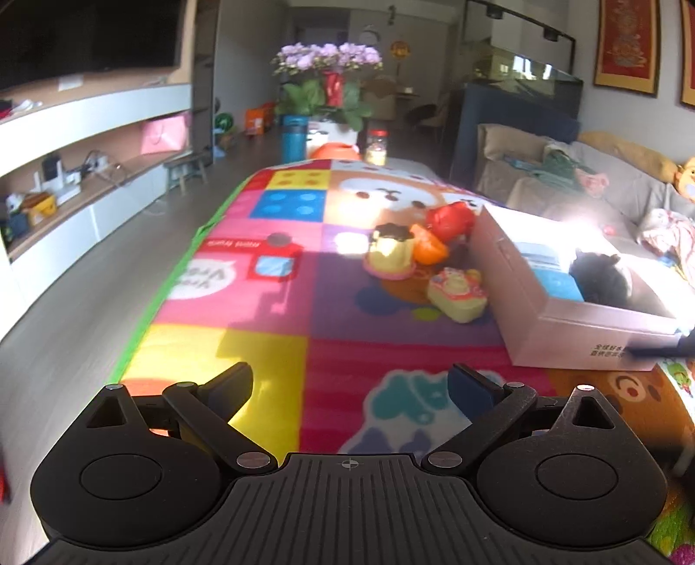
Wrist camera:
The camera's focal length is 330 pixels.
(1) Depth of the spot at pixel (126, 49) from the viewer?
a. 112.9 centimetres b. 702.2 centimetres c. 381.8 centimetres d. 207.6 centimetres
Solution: a. 112.9 centimetres
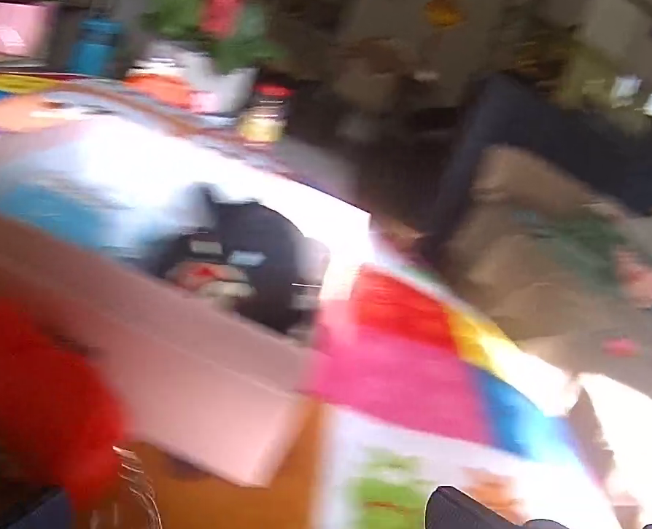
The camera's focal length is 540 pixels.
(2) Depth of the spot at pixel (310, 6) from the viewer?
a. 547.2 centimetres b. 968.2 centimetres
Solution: a. 547.2 centimetres
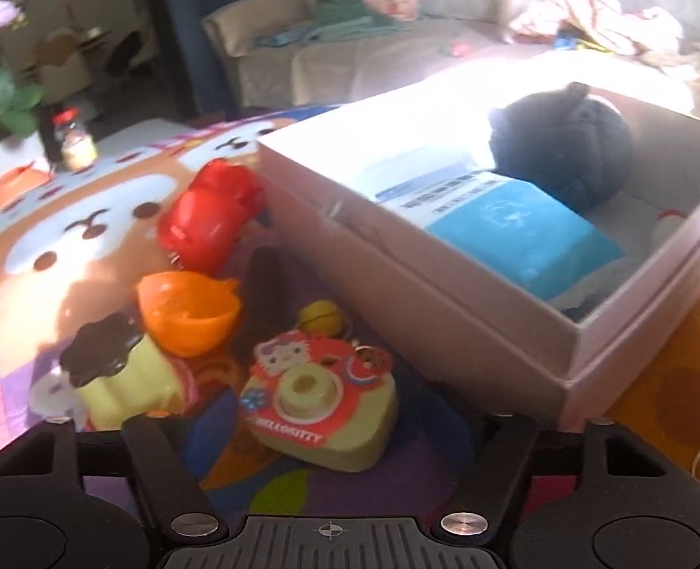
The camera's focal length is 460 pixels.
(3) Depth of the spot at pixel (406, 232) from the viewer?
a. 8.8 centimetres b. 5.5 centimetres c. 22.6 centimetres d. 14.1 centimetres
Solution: d. 14.1 centimetres
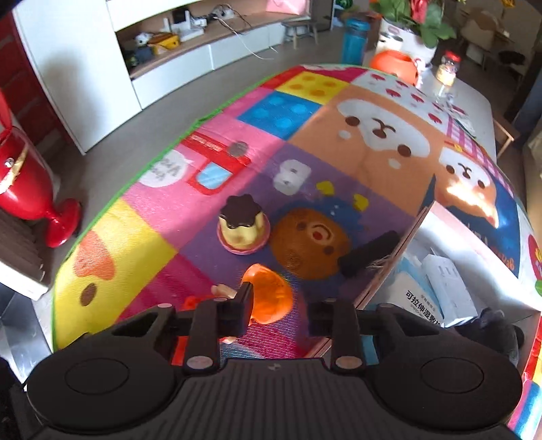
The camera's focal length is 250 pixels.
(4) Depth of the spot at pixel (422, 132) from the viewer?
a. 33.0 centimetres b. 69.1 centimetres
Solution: a. 33.0 centimetres
